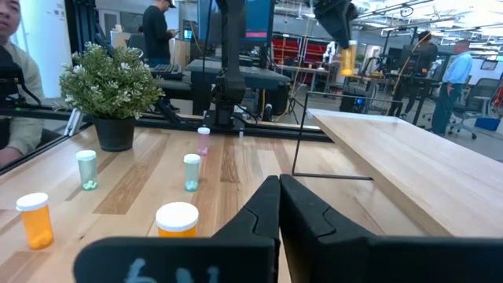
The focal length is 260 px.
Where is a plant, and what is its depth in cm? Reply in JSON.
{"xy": [111, 90], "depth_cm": 47.5}
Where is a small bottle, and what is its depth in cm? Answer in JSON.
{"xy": [32, 207], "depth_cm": 27.0}
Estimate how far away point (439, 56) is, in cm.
384.7
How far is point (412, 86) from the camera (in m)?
3.855
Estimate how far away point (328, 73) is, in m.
4.050
